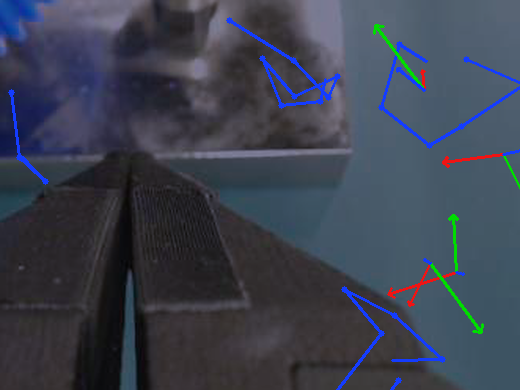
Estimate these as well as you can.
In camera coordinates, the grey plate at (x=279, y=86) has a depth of twenty-eight centimetres.
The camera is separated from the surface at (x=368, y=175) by thirty centimetres.
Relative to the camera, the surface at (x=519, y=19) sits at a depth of thirty-two centimetres.
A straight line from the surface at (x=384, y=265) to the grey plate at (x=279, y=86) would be six centimetres long.
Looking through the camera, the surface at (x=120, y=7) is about twenty-nine centimetres away.
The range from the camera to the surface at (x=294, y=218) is twenty-nine centimetres.
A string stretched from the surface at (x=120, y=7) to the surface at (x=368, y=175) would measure nine centimetres.
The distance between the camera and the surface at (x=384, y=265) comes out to twenty-nine centimetres.
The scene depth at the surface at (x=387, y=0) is thirty-two centimetres.
